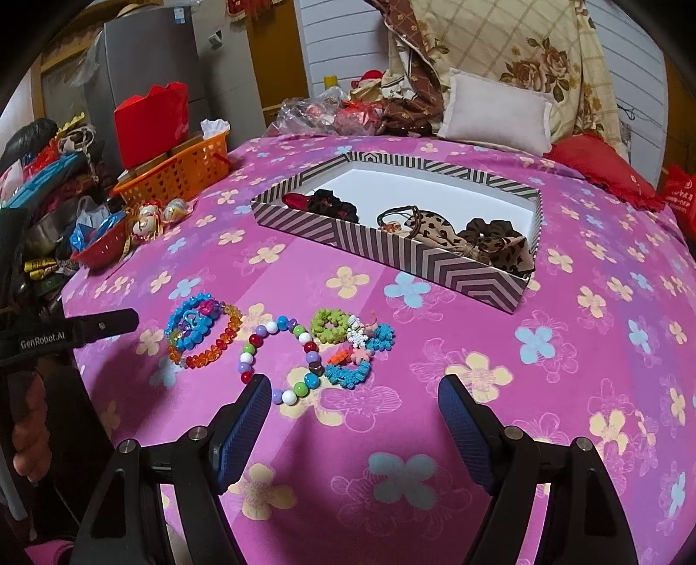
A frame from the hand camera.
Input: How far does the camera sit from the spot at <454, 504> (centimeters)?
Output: 10.7 centimetres
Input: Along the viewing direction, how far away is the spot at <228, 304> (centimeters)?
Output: 23.2 centimetres
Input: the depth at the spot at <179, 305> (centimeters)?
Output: 24.4 centimetres
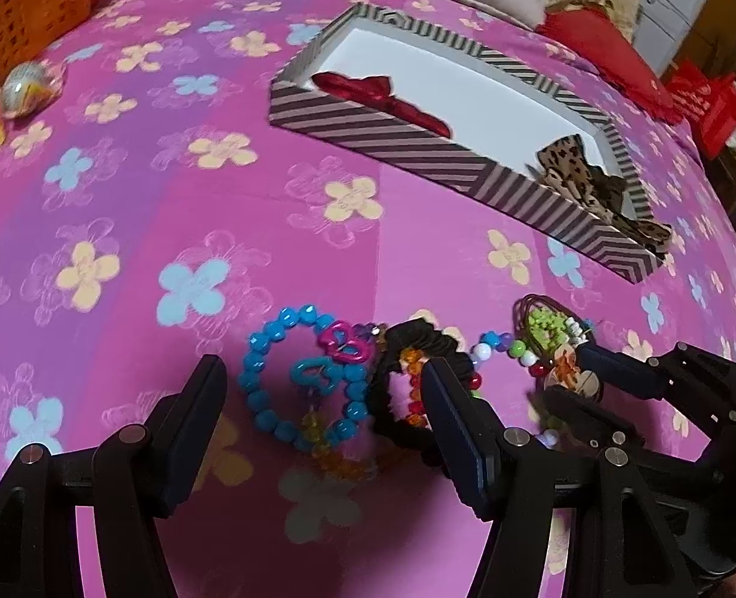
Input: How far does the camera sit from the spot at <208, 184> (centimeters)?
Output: 19.2 centimetres
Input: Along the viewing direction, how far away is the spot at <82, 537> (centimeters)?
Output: 9.6 centimetres
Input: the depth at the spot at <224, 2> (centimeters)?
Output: 32.2 centimetres
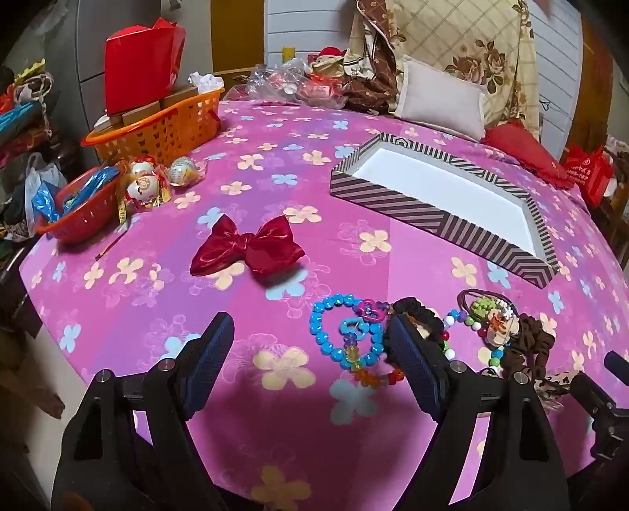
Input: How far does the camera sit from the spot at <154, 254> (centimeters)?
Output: 23.2 centimetres
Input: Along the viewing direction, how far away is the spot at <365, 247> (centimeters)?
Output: 24.6 centimetres
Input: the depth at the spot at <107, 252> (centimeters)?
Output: 23.1 centimetres
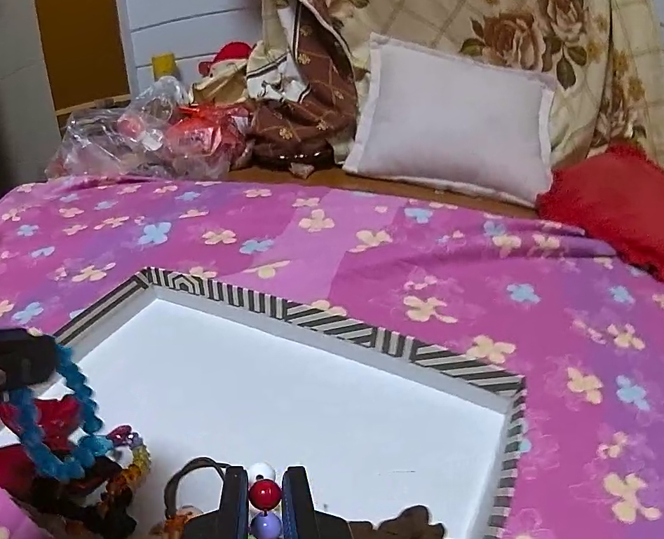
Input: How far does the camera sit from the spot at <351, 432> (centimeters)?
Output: 25.7 centimetres
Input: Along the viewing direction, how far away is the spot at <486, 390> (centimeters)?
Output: 27.1 centimetres
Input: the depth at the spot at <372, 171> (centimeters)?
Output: 82.6 centimetres
